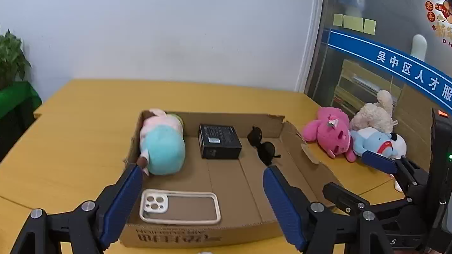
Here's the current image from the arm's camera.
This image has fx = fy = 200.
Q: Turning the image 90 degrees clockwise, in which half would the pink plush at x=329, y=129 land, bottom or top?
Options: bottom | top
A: bottom
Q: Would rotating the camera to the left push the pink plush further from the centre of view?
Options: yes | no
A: yes
